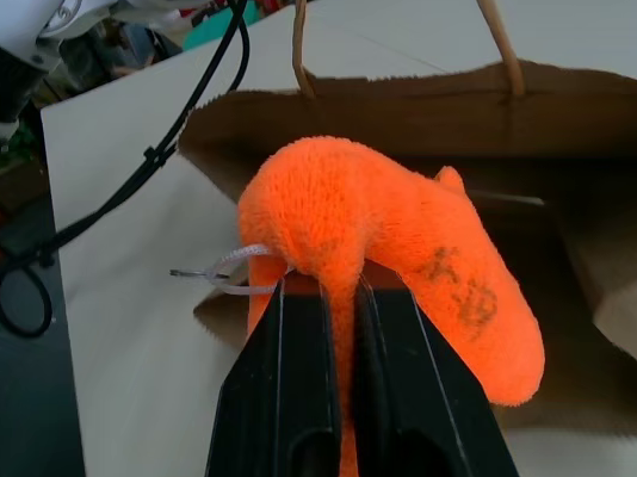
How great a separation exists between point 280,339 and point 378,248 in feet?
0.153

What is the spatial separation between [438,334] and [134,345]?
0.875ft

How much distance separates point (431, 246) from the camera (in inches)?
4.20

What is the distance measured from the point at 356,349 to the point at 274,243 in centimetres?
2.6

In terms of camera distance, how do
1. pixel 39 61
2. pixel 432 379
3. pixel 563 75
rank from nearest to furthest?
pixel 432 379 → pixel 563 75 → pixel 39 61

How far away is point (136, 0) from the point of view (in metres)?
0.206

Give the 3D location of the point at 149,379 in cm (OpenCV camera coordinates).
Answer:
(-9.9, 8.3, 27.3)

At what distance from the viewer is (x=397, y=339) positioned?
0.068 metres

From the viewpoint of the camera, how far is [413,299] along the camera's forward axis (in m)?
0.077

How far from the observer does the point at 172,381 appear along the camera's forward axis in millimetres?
267

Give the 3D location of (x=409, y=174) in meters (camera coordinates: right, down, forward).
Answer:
(0.022, -0.015, 0.113)

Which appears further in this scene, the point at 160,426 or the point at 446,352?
the point at 160,426

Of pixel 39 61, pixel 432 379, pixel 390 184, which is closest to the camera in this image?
pixel 432 379

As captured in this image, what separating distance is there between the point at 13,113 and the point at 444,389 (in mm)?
265

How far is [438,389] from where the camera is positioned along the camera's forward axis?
0.063 m

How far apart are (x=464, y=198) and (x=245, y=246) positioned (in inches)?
2.43

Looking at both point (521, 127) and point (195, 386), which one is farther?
point (195, 386)

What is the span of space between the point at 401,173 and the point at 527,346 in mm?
59

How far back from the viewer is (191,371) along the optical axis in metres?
0.268

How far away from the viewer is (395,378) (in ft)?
0.207

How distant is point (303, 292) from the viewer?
0.254 feet

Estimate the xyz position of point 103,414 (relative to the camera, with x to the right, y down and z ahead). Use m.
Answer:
(-0.122, 0.100, 0.262)
